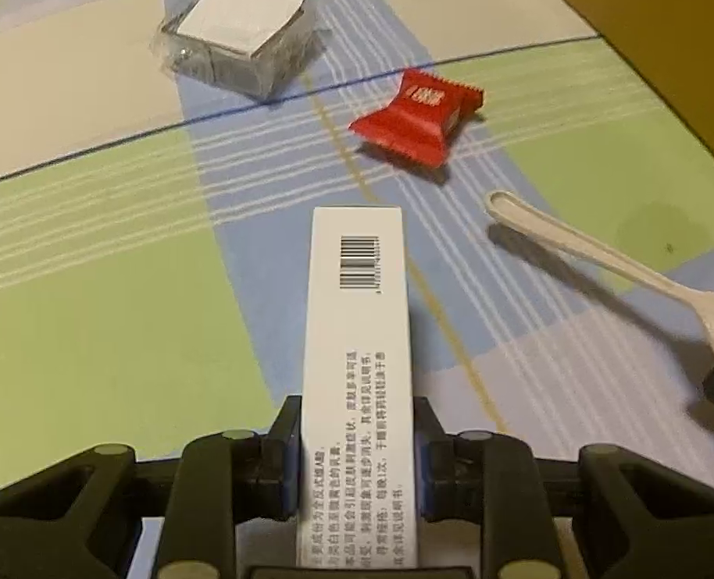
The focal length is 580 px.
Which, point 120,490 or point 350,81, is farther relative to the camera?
point 350,81

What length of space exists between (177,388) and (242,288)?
0.049 metres

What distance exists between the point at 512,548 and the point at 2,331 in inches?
8.80

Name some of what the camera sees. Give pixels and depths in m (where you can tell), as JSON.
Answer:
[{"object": "long white medicine box", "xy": [358, 318], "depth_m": 0.142}, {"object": "red snack packet", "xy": [417, 115], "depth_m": 0.259}, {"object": "clear plastic tub", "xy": [237, 30]}, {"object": "spoon", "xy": [605, 257]}]

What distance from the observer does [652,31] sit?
29.3cm

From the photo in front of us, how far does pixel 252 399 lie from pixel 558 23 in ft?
1.041

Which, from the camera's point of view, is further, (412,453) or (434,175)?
(434,175)

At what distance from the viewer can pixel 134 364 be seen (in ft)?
0.683

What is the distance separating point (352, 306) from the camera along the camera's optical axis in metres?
0.144

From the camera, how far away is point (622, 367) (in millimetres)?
210

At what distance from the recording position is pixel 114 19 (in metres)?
0.346

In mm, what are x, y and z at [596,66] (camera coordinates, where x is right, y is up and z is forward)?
(150, 139, 325)

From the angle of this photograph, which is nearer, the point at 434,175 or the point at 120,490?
the point at 120,490

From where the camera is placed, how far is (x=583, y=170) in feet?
0.887

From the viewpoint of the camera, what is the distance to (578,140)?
28.4 cm

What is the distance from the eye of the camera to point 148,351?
8.33 inches

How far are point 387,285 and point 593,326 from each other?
0.380 ft

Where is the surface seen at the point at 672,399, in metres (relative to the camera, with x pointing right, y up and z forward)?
(0.123, -0.044, 0.202)
